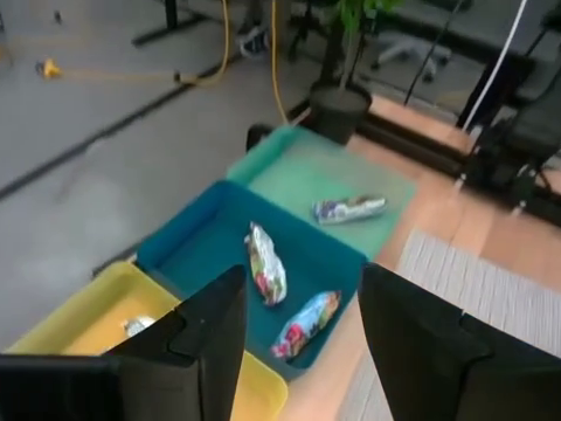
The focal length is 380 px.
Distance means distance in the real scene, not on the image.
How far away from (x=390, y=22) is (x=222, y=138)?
4.317ft

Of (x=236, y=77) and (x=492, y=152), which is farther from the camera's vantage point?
(x=236, y=77)

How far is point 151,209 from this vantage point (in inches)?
67.56

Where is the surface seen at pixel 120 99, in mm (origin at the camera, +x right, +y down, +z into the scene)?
(-990, -684, 2281)

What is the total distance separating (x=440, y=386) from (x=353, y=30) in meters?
0.616

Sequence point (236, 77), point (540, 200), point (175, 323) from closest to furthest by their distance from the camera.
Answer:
point (175, 323) < point (540, 200) < point (236, 77)

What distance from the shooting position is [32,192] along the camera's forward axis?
5.533 ft

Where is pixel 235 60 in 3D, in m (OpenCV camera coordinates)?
(-0.341, -1.120, 2.811)

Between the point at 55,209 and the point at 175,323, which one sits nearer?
the point at 175,323

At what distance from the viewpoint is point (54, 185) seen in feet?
5.687

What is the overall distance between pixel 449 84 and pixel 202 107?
192.4cm

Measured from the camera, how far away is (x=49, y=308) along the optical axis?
1325 millimetres

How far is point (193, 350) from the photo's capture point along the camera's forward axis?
58 mm

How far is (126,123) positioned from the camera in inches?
84.02

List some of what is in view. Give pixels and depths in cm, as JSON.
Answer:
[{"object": "teal tray", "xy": [306, 176], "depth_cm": 70.3}]

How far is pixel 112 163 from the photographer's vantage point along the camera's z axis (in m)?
1.890

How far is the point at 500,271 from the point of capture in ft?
2.004

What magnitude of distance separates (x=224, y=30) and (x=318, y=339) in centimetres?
316.8
